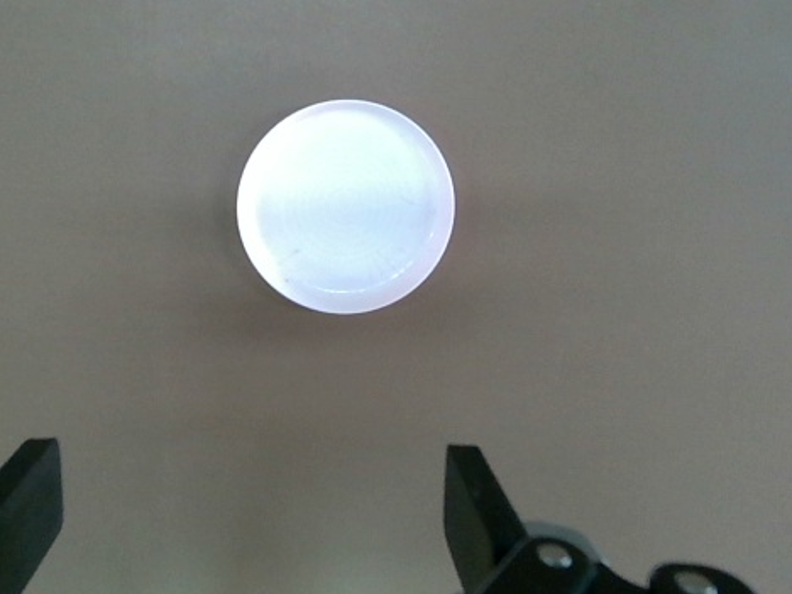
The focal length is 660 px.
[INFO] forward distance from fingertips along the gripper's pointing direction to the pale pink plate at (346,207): 40.9 cm
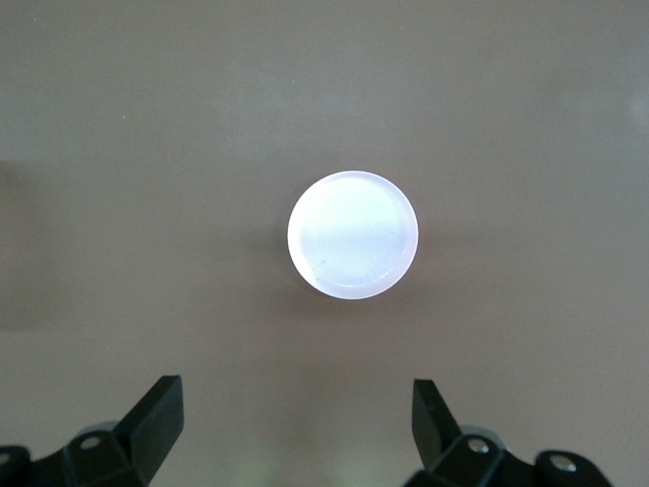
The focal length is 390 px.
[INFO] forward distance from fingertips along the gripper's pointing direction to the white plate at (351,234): 40.9 cm
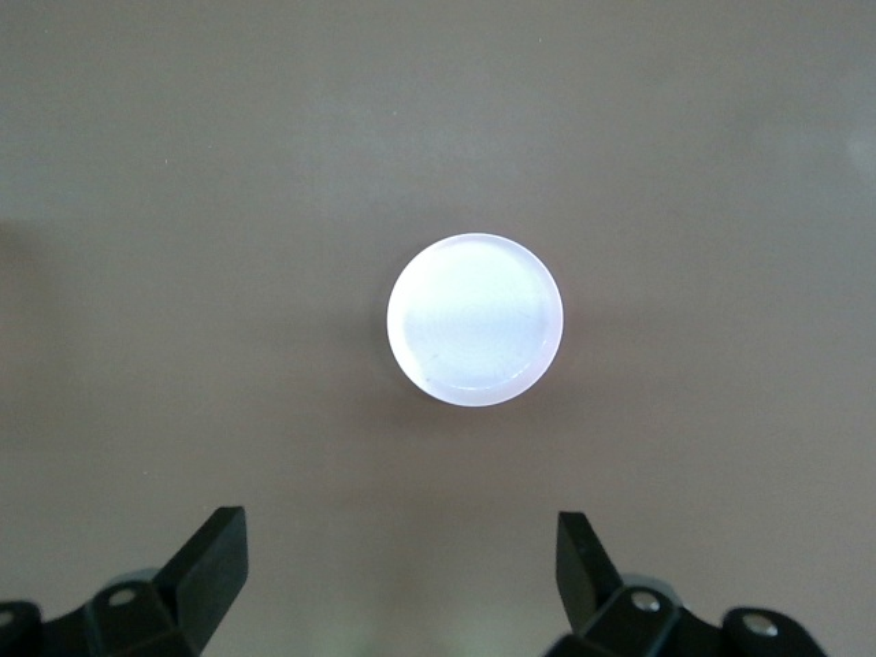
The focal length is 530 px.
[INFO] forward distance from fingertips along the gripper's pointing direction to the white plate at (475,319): 41.0 cm
